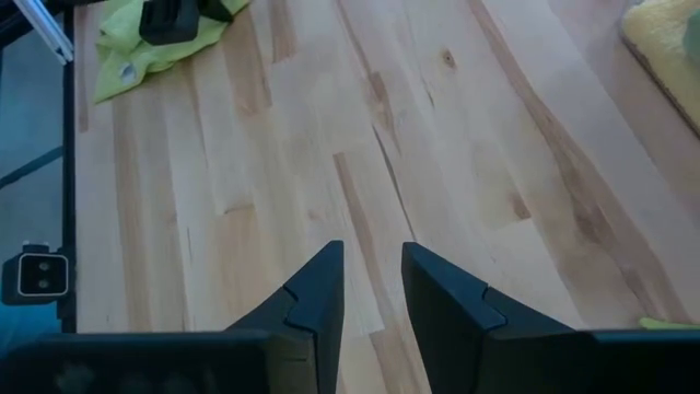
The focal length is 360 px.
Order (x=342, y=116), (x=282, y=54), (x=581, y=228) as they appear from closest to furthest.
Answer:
1. (x=581, y=228)
2. (x=342, y=116)
3. (x=282, y=54)

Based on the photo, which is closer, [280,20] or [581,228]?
[581,228]

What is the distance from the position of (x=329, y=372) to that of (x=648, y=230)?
0.262 m

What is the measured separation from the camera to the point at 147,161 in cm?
39.8

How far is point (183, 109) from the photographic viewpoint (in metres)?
0.401

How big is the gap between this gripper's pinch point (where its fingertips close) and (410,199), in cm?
18.9

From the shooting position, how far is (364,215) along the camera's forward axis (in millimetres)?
301

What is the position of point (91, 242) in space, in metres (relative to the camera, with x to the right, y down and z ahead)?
(-0.287, 0.053, 0.394)

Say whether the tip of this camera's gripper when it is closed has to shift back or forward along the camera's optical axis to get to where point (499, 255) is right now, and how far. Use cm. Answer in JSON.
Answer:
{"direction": "forward", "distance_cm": 15.1}

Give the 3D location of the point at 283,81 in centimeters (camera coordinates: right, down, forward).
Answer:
(-6.6, -11.7, 36.6)

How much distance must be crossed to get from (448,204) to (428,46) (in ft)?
0.490

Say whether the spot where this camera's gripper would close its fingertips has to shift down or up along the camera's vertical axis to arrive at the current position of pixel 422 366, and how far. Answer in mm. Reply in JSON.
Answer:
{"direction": "down", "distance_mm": 106}

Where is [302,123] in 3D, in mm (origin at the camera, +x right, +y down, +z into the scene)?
(-44, -70, 345)

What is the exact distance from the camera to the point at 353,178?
31.3 centimetres

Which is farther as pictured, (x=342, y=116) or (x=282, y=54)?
(x=282, y=54)

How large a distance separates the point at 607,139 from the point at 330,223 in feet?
0.727

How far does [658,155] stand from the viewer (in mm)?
245

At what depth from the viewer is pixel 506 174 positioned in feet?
0.898

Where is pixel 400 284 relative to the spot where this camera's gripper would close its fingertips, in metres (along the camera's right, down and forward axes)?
(0.031, 0.051, 0.168)

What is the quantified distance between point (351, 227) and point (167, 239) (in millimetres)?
196

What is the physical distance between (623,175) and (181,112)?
0.422 m

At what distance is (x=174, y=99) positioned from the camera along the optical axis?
1.345 ft

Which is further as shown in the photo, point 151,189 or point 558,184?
point 151,189

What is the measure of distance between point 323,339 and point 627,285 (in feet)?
0.841

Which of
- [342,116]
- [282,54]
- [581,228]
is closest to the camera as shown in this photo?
[581,228]

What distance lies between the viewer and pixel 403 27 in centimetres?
33.7

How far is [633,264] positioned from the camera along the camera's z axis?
9.18 inches
